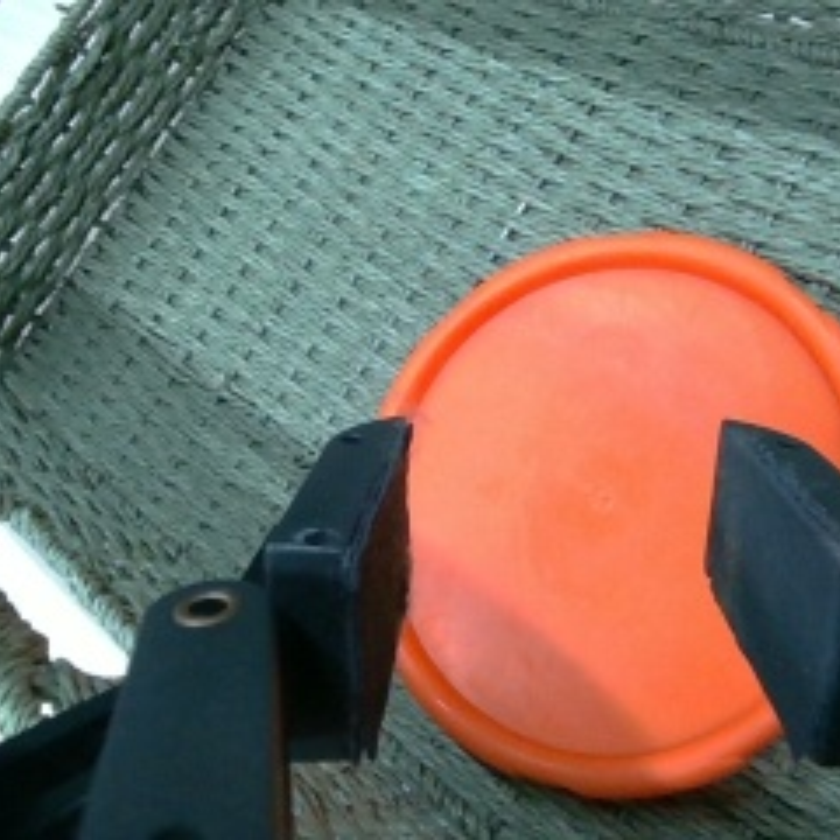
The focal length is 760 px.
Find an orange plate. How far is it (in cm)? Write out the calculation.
Position in the image: (638, 337)
Opposite edges: (625, 235), (664, 794)
Size in pixels = √((664 − 625)² + (794 − 235)²) = 560 px
Physical size ≈ 14.9 cm
Distance from the camera = focal length × physical size / size in pixels = 760 × 14.9 / 560 = 20.2 cm
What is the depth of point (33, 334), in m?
0.343
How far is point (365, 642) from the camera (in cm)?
7.6
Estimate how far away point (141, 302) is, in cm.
32.6
